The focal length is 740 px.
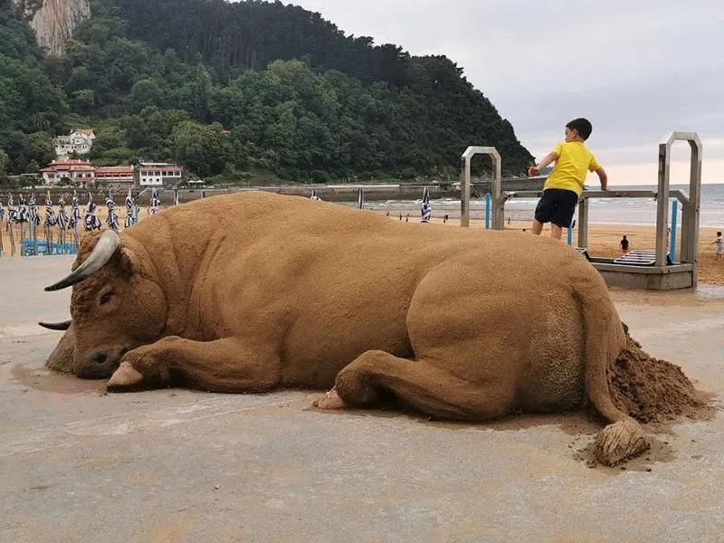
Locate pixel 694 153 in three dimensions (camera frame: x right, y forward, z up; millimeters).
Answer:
(5383, 12016, 1912)

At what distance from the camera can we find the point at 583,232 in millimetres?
13266

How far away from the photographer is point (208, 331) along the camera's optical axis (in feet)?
18.7

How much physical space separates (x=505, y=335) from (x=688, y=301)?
22.6 ft

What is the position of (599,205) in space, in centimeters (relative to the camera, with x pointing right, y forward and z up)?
(1977, 6178, 546)

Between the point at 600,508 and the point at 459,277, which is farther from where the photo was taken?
the point at 459,277

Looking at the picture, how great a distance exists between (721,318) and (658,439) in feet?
17.1

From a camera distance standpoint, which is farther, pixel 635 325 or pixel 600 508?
pixel 635 325

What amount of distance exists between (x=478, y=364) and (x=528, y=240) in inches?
43.9

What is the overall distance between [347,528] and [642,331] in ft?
18.6

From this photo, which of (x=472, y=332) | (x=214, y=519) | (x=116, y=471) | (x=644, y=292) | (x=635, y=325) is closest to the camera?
(x=214, y=519)

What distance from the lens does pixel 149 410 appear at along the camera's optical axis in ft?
15.8

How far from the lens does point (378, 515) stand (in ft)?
10.3

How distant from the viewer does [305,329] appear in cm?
520

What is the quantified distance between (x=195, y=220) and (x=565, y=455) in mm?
3646

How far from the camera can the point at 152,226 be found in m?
6.21

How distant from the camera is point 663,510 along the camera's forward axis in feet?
10.5

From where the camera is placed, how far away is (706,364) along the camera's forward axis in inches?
244

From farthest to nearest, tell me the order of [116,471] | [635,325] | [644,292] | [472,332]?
[644,292]
[635,325]
[472,332]
[116,471]

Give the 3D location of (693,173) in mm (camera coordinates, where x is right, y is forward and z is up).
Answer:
(5313, 11891, 1573)

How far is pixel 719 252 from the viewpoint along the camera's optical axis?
1861 centimetres

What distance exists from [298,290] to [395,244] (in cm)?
78

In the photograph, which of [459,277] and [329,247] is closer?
[459,277]
